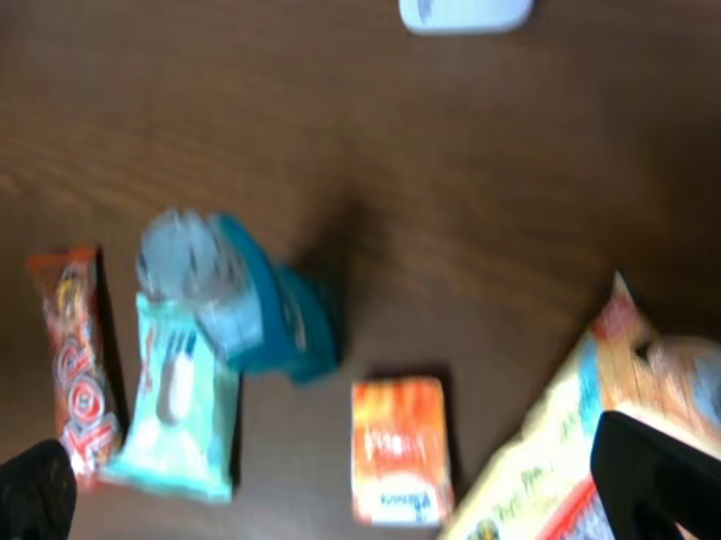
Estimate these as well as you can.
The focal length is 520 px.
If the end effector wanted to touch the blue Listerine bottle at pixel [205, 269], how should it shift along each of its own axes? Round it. 0.04 m left, then 0.00 m up, then 0.09 m forward.
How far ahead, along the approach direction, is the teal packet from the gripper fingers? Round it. 0.16 m.
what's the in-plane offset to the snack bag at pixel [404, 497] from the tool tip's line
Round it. 0.05 m right, then 0.15 m down.
